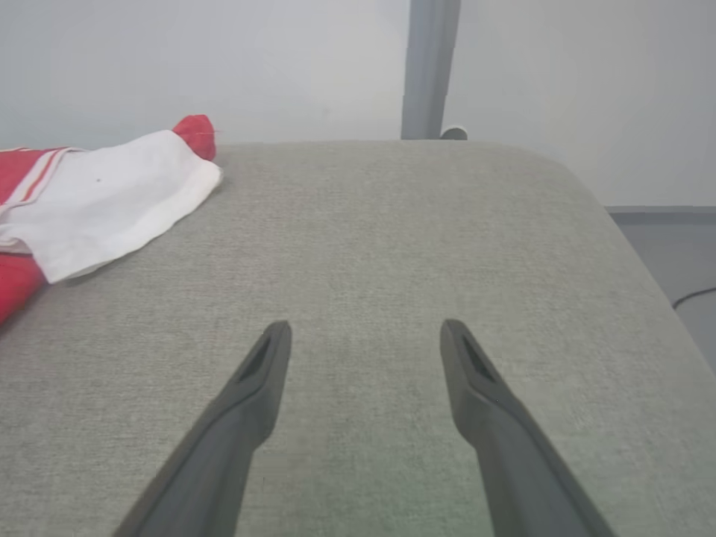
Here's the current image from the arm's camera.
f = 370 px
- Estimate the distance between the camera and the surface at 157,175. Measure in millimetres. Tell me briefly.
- Roughly 267 mm.
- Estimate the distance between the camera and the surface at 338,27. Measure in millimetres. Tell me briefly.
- Roughly 447 mm.
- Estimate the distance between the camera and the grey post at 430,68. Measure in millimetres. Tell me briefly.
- Roughly 513 mm.
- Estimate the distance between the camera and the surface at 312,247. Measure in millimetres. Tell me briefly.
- Roughly 258 mm.
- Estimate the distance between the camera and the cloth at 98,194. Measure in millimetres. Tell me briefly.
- Roughly 242 mm.
